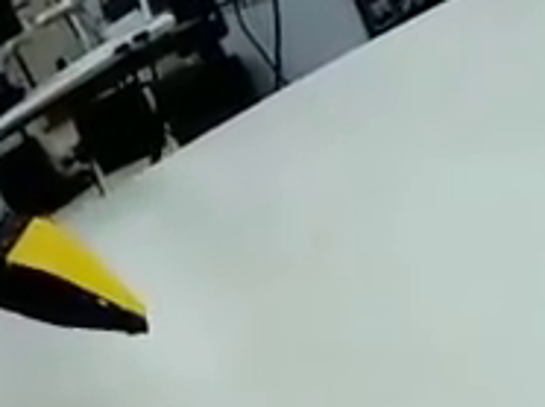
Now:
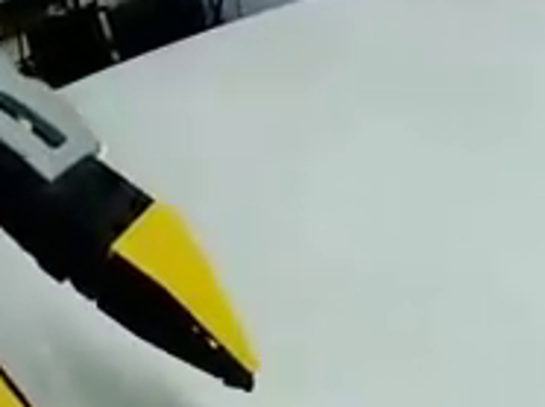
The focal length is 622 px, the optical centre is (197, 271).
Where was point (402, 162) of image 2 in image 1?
[516, 209]
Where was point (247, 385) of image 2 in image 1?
moved
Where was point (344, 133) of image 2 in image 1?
[447, 186]
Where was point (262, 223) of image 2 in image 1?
[393, 299]
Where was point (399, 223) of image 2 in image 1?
[534, 277]
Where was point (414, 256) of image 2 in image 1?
out of view
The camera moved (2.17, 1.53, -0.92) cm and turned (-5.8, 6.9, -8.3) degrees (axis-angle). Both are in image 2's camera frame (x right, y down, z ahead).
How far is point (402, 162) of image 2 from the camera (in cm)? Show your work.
In image 1: (516, 209)
Lens distortion: too large to triangulate
Depth ~ 27.5 cm
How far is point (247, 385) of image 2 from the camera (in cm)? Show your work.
In image 1: it moved, so can't triangulate
Depth ~ 15.2 cm
